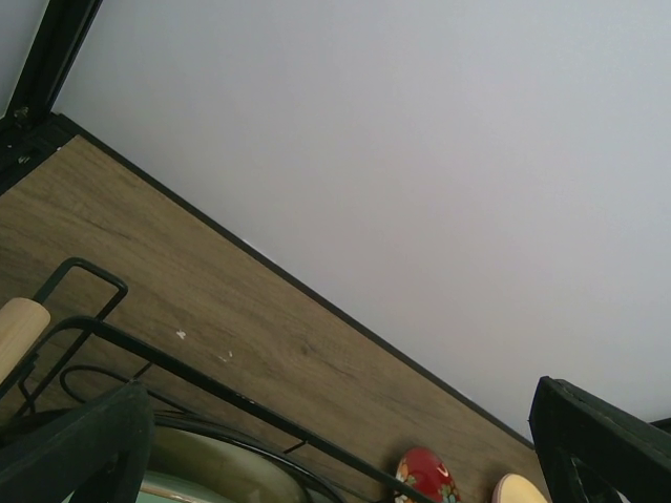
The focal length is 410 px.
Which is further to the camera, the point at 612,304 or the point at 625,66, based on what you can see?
the point at 612,304

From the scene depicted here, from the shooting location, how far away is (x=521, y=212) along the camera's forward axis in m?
0.544

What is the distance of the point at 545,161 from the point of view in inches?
19.43

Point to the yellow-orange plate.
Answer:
(521, 491)

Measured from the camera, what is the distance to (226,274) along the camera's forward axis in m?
0.537

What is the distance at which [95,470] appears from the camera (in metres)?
0.074

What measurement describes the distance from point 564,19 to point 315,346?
1.570 ft

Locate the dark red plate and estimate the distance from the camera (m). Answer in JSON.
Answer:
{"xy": [425, 486], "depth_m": 0.588}

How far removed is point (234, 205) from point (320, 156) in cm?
14.5

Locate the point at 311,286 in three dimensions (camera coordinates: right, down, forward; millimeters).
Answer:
(-39, 56, 663)

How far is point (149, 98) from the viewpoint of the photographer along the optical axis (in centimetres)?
48.0

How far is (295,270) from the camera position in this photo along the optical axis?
642 millimetres

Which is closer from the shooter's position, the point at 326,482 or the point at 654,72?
the point at 326,482

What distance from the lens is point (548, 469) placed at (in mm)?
87

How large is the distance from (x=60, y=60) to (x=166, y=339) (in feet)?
1.050

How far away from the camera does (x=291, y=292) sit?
0.609m

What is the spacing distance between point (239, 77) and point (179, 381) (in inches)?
13.10

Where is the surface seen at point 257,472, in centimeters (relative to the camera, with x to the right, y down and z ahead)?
(-4.5, 12.6, 23.3)

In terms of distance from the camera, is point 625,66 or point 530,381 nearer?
point 625,66
